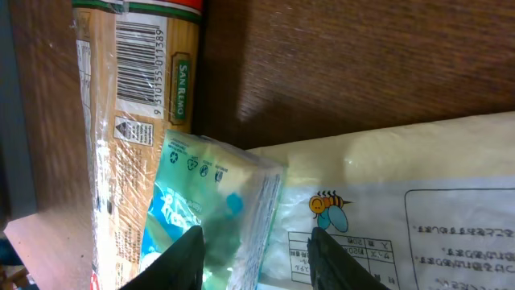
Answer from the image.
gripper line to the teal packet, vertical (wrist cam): 1 cm up
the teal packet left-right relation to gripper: left
